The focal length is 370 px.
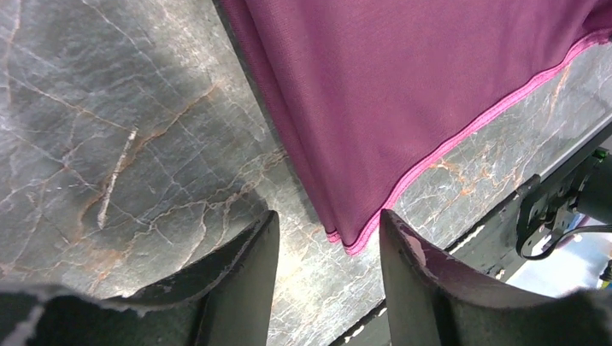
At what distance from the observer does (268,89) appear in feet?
0.419

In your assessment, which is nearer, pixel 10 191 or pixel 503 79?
pixel 10 191

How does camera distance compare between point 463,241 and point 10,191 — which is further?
point 463,241

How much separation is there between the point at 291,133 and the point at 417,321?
81mm

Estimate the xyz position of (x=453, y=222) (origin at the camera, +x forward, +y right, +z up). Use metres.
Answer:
(0.249, 0.102, -0.034)

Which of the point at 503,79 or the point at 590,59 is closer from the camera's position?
the point at 503,79

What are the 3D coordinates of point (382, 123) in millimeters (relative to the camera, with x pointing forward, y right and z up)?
(162, 34, 22)

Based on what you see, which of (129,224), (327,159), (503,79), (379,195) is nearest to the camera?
(129,224)

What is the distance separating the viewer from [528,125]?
252 mm

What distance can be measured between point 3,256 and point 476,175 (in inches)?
9.37

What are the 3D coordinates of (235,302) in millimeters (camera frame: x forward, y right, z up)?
(84, -16, -29)

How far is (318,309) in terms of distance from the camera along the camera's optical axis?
202 mm

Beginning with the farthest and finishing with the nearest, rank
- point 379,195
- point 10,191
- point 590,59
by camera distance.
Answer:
point 590,59
point 379,195
point 10,191

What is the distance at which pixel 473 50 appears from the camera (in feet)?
0.593

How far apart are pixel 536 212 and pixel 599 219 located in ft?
0.254

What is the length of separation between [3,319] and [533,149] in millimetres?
316

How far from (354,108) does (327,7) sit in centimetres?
4.0

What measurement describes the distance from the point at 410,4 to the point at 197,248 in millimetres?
128

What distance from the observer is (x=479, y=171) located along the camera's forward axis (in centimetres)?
23.9

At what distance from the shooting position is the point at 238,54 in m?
0.120

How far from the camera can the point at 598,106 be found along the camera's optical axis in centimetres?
31.8

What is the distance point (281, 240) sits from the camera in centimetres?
16.5

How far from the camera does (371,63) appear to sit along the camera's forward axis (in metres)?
0.147
